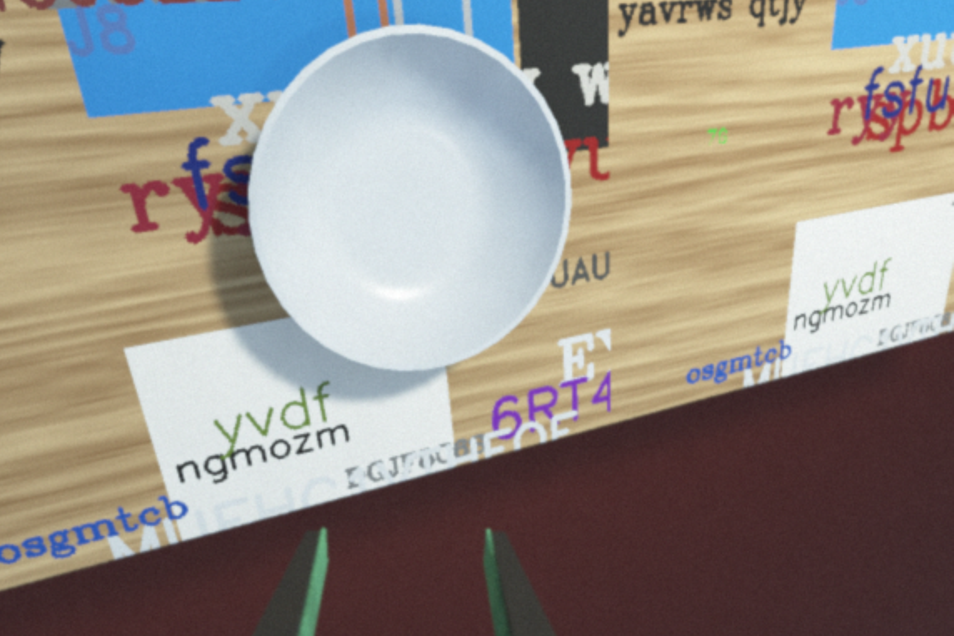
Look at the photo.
> How far should I advance the hand so its fingertips are level with the bowl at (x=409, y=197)?
About 18.7 centimeters
> To point the jaws dead-on at the bowl, how much should they move horizontally and vertically in the tool frame?
Right: 0.0 centimeters and up: 4.4 centimeters
> camera to the spot at (x=377, y=294) distance pls
About 27.6 centimeters
> gripper pushed 12 centimeters where it points... still short of the spot at (x=165, y=189)? True or false?
True
